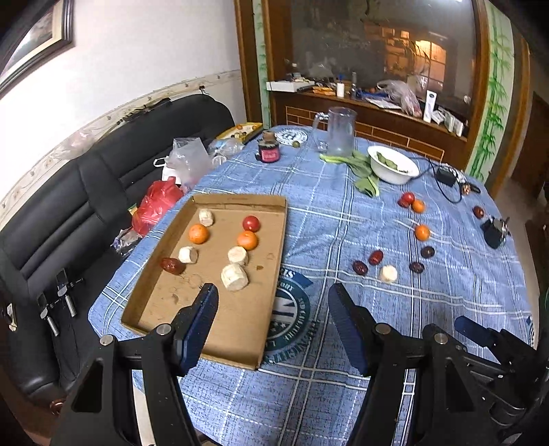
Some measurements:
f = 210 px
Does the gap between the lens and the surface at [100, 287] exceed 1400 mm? no
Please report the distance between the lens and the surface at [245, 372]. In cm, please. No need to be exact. 22 cm
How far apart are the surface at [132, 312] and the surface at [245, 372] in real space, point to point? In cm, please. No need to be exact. 19 cm
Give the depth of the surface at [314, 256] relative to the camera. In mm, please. 347 mm
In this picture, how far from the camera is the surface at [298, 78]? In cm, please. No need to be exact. 110 cm
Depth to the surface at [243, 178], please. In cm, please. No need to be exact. 52 cm
